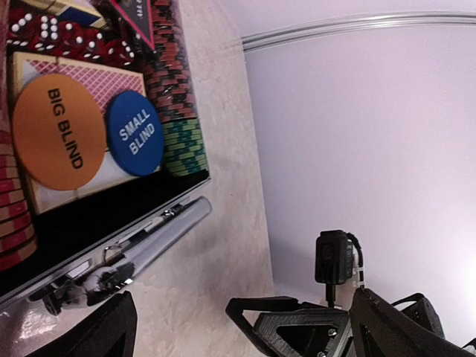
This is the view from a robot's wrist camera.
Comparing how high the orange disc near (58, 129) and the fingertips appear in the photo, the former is higher.
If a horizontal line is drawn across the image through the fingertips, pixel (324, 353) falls below it.
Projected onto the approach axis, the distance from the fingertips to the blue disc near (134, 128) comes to 7.0 centimeters.
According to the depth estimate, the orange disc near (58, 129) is 8.5 centimeters from the camera.
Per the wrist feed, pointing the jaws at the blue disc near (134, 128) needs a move up.
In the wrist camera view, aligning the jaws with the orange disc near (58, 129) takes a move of 7.2 centimeters to the left and 6.7 centimeters up.
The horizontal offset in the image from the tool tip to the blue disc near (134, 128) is 5.7 centimeters to the left.
